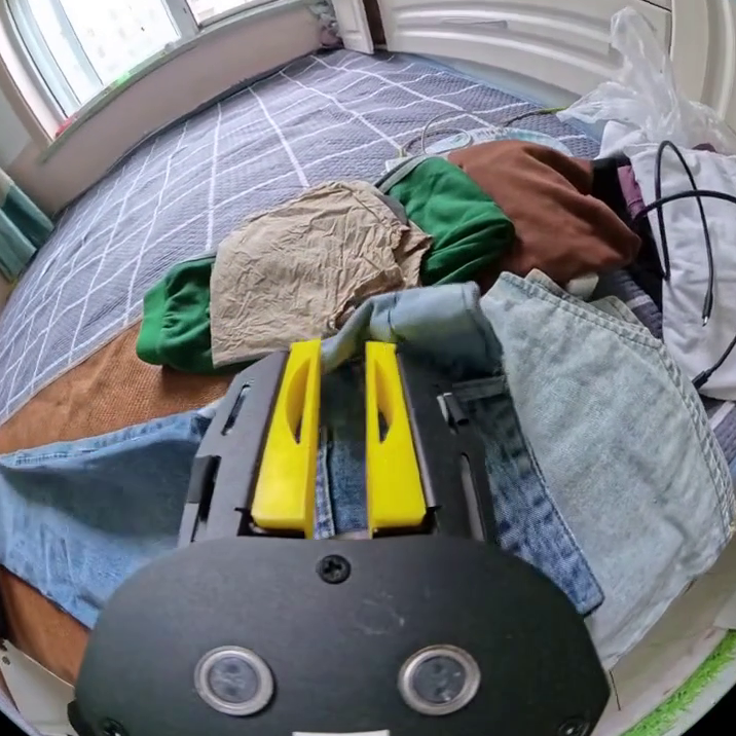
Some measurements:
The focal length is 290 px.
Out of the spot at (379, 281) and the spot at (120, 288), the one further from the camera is the spot at (120, 288).
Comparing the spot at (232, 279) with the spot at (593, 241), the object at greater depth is the spot at (232, 279).
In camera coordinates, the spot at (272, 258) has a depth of 35.4 cm.
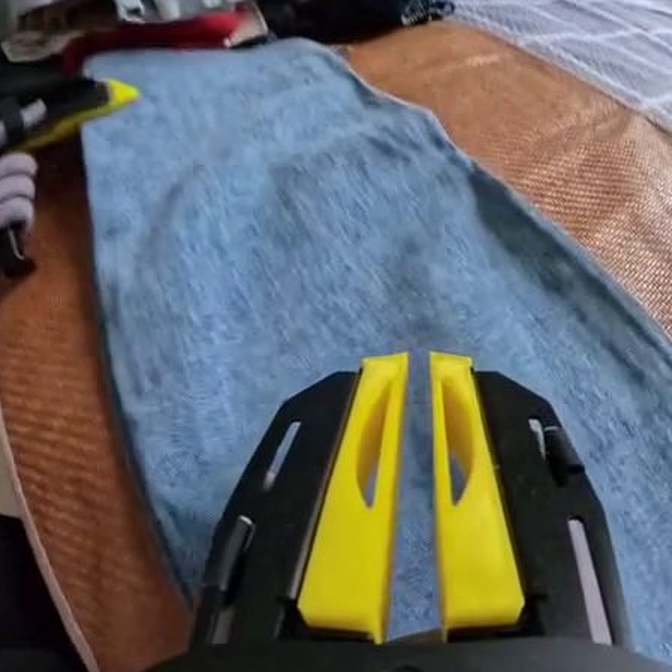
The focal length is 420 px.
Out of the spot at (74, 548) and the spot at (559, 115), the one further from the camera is the spot at (559, 115).
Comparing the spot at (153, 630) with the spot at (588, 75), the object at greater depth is the spot at (588, 75).
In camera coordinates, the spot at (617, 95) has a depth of 45.0 cm.
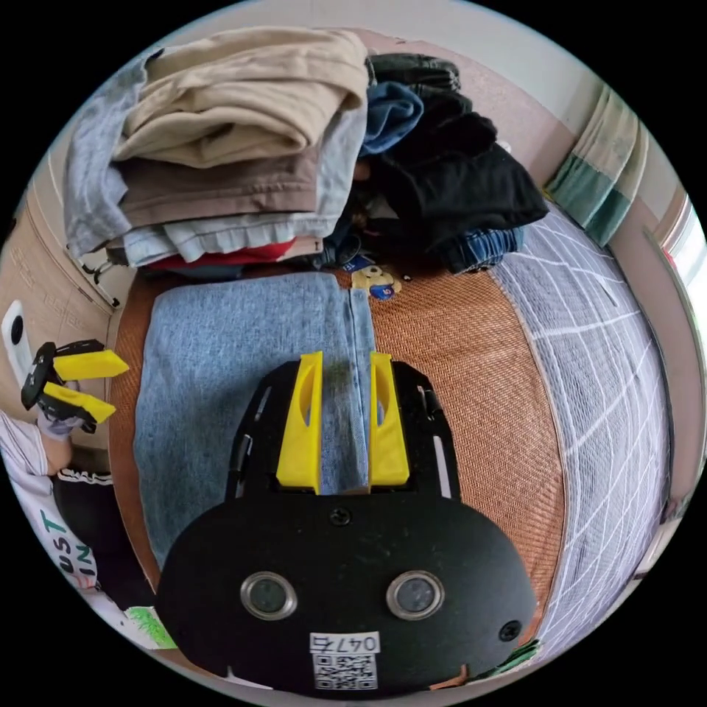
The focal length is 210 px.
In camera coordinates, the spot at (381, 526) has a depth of 4.4 cm.
